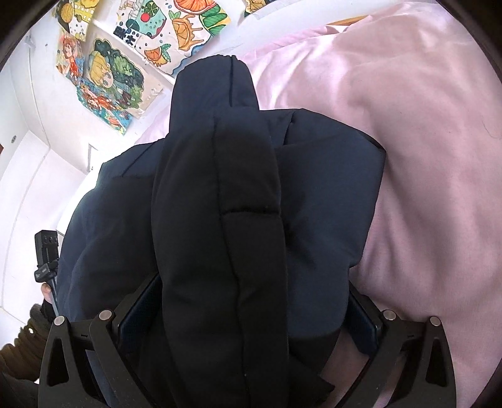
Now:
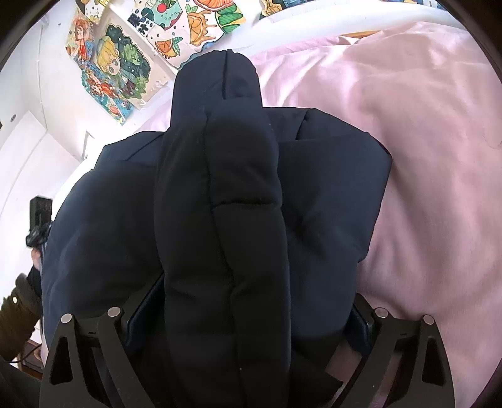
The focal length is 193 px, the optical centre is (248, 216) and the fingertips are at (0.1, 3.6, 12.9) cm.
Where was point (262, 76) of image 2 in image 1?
[253, 76]
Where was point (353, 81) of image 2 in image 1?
[342, 73]
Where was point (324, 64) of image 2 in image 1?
[312, 58]
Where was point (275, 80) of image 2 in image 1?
[265, 80]
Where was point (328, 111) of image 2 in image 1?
[317, 110]
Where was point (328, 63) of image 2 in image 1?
[316, 56]
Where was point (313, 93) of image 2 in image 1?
[302, 91]
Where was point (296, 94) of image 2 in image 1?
[286, 93]
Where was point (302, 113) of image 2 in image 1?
[289, 115]
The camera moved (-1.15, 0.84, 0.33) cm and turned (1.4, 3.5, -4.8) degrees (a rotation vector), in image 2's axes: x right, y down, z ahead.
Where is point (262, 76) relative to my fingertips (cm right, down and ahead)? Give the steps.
Same point in image 1: (253, 76)
Lens distortion: too large to triangulate
Depth ≈ 22.2 cm
Right of the camera ≈ 2.0 cm
Down from the camera ≈ -20.1 cm
From the fingertips = (right, down, depth) − fingertips = (2.0, -20.1, 22.2) − (0.1, 3.6, 12.9) = (1.9, -23.7, 9.3) cm
Between the fingers? no
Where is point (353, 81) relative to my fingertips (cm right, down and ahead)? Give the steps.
Same point in image 1: (342, 73)
Lens distortion: too large to triangulate
Depth ≈ 12.3 cm
Right of the camera ≈ 9.6 cm
Down from the camera ≈ -12.3 cm
From the fingertips = (right, down, depth) − fingertips = (9.6, -12.3, 12.3) − (0.1, 3.6, 12.9) = (9.5, -15.9, -0.6) cm
Between the fingers? no
